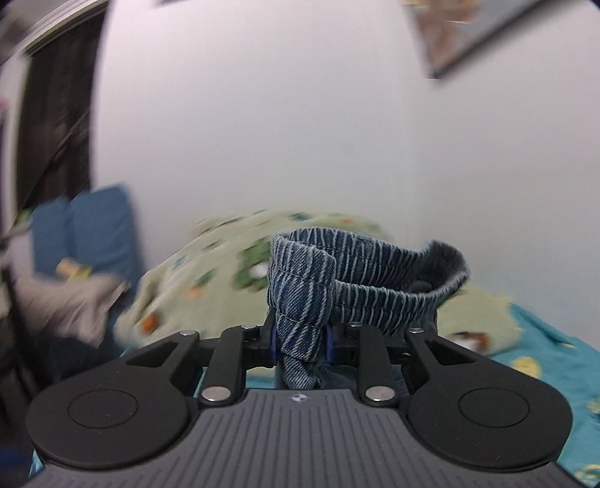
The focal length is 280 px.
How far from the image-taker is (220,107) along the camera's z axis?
1035 millimetres

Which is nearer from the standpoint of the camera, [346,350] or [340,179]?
[346,350]

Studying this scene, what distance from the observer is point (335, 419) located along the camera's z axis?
0.049 meters

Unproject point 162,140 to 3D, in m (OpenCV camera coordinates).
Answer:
(-0.589, -0.446, 1.032)

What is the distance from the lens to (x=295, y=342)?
0.102 metres

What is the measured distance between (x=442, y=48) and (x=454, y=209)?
0.564m

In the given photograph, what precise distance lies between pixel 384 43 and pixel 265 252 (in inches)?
45.34

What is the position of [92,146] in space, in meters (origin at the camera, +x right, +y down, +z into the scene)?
(-1.000, -0.474, 1.007)

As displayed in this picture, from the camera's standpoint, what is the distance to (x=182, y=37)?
3.177 ft

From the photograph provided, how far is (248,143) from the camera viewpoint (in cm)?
106.2

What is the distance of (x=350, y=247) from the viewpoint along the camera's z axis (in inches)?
5.43

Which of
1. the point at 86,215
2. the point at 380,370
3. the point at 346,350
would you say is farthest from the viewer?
the point at 86,215

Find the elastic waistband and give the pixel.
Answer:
(338, 278)

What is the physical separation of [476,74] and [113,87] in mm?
1504

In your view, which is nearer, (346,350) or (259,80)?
(346,350)

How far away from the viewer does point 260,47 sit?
100.9 cm

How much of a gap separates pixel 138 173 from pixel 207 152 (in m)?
0.331

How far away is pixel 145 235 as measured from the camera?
3.518 feet
